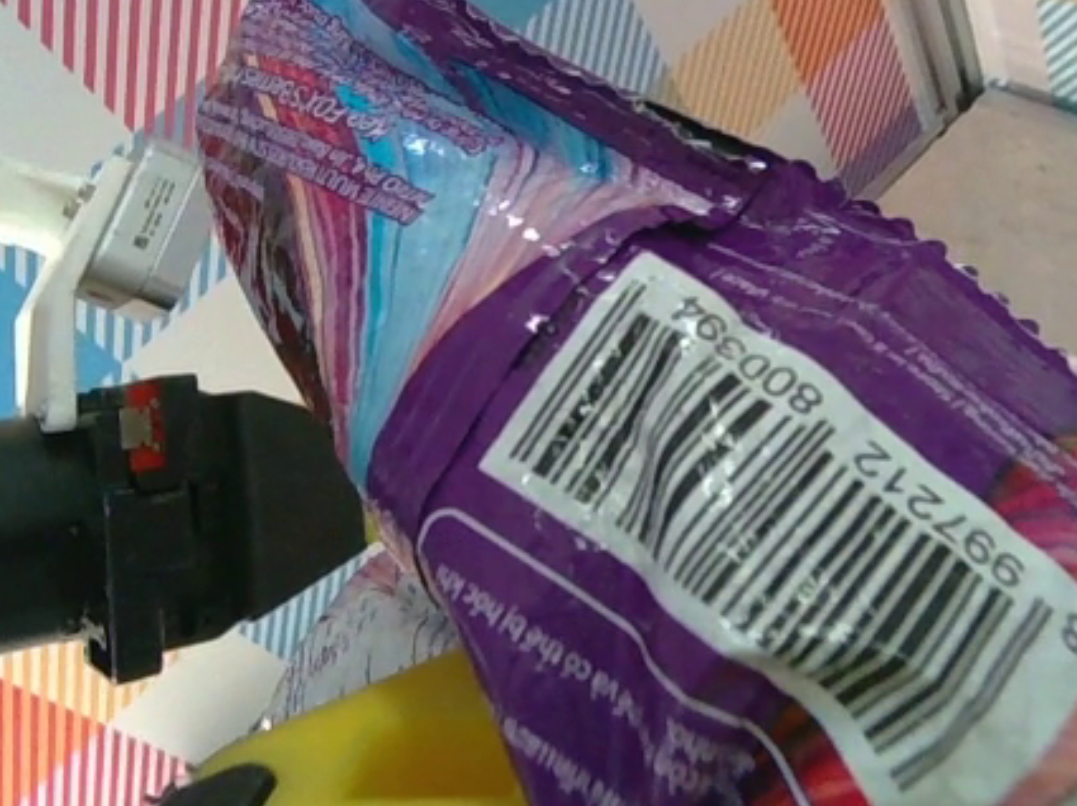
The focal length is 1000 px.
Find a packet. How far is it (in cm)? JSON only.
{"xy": [824, 594], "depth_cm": 5.6}
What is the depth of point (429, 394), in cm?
6.5
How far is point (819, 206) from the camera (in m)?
0.079
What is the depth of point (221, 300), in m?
0.526
